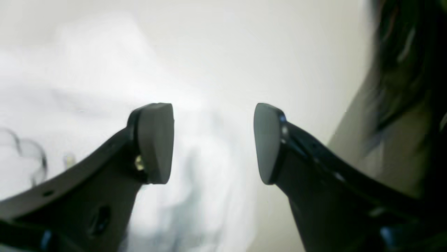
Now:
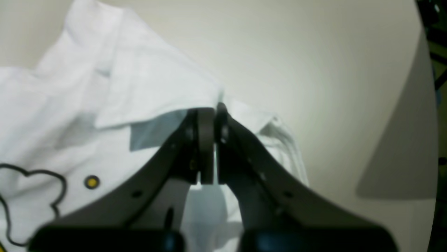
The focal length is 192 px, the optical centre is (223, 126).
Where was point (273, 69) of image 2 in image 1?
[261, 86]
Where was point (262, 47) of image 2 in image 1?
[254, 68]
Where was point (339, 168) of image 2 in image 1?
hidden
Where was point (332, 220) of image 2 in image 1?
on the gripper
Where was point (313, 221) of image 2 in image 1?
on the gripper
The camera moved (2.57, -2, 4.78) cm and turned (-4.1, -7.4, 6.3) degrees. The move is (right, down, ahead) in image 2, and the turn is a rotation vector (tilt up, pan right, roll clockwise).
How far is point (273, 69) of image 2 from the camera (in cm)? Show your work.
Same point in image 1: (261, 86)
Lens distortion: small
With the camera's turn undone = (261, 86) rotated by (4.1, 7.4, -6.3) degrees = (283, 64)
Shift in x = 283 - 273 = 10 px
Pixels from centre = 283 - 223 = 60 px
Depth = (focal length * move right - pixels from centre * move ahead) / shift = (192 * 2.57 - 60 * 4.78) / 10 = (493.44 - 286.8) / 10 = 206.64 / 10 = 20.7 cm
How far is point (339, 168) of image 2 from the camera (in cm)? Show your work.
Same point in image 1: hidden, so can't triangulate
Depth ~ 22.4 cm
